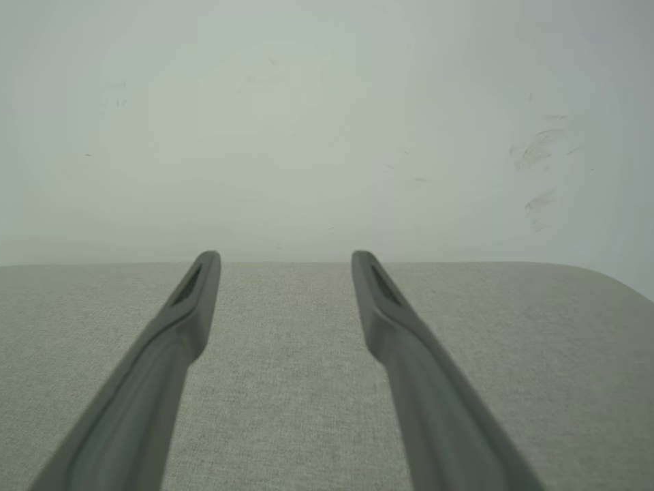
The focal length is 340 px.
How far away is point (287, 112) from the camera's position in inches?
22.91

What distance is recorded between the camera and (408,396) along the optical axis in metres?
0.071

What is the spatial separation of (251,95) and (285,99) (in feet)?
0.201

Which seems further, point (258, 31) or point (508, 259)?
point (508, 259)

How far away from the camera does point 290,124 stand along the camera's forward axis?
0.590 m

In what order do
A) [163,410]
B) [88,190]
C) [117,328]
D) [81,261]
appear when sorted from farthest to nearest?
[81,261] → [88,190] → [117,328] → [163,410]

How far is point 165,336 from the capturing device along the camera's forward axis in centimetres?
7.3

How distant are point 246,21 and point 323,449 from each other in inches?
23.81

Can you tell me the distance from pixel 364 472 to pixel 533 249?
0.602 meters

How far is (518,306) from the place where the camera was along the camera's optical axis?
37.9cm

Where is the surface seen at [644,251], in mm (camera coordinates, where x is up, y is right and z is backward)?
(-12, 592, -672)

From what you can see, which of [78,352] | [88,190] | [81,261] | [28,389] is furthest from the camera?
[81,261]

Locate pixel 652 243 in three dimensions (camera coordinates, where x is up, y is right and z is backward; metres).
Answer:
(0.003, 0.600, -0.665)

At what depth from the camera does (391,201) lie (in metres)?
0.643

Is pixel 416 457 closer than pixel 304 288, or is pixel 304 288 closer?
pixel 416 457

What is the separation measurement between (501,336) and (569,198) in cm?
43.6

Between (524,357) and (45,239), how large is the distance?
92.8 centimetres

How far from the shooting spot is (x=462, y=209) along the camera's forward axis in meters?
0.647

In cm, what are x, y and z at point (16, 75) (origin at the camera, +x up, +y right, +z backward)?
(33.7, -60.9, -55.6)

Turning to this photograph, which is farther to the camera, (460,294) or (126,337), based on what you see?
(460,294)

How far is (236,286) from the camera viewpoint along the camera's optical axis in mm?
419

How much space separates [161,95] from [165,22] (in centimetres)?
12.0

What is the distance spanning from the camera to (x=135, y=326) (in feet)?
1.109
